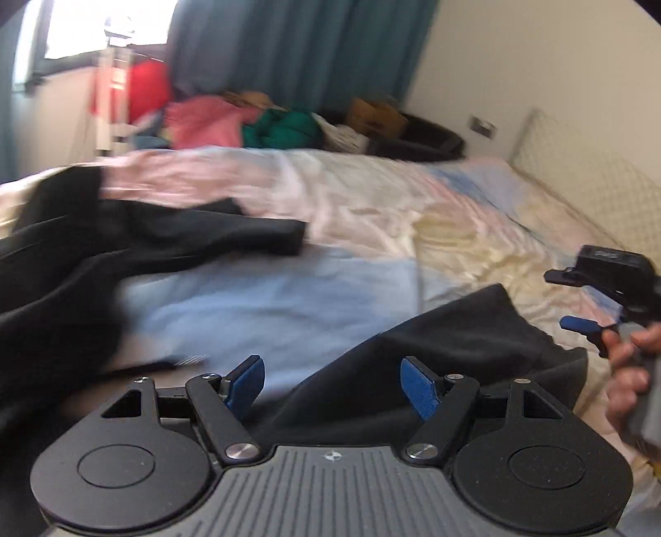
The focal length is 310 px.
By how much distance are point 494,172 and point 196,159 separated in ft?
3.239

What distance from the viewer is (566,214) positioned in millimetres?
819

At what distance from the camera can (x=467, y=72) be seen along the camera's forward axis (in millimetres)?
1358

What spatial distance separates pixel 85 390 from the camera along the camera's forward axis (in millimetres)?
177

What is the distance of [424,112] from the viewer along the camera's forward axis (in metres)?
1.708

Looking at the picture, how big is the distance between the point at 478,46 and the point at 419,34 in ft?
1.456

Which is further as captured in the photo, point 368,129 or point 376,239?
point 368,129

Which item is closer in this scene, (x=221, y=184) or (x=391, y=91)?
(x=221, y=184)

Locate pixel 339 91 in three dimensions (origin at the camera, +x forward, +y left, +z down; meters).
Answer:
(1.559, -0.033, -1.159)

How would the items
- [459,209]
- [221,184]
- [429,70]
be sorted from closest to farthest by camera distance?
1. [221,184]
2. [459,209]
3. [429,70]

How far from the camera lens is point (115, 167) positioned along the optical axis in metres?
0.415

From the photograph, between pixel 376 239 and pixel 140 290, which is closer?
pixel 140 290

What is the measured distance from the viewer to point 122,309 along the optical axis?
254mm

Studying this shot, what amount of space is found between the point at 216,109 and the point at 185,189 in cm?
96.3

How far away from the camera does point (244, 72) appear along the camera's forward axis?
123.2 cm

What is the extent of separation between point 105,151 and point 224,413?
1200 millimetres

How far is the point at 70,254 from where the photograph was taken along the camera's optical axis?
18.0 cm

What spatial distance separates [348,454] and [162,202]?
18.75 inches

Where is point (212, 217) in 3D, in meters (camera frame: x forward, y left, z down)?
(0.374, 0.158, -0.092)

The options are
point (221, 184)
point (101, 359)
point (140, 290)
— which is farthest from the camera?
point (221, 184)

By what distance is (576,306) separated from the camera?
529 millimetres

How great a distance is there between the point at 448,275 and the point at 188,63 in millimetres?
1443

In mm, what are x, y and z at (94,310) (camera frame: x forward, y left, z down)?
(194, 194, 19)
